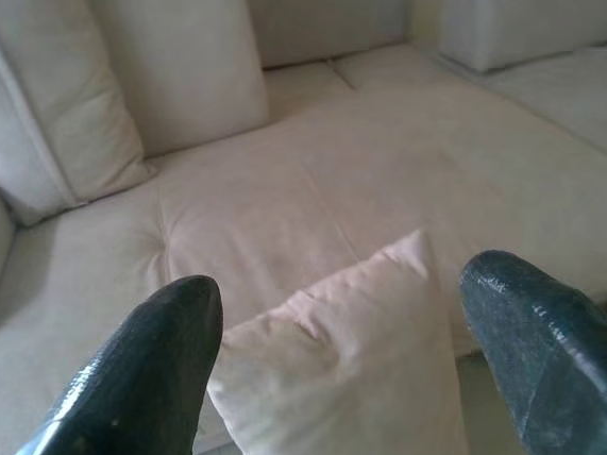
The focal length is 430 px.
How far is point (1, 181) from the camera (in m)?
0.783
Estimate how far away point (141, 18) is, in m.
0.866
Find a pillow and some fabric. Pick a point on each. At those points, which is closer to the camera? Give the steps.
Pillow: pixel (335, 387), depth ≈ 40.5 cm
Fabric: pixel (47, 125), depth ≈ 76.5 cm
Comparison: 40.5 < 76.5
Answer: pillow
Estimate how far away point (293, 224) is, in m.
0.735
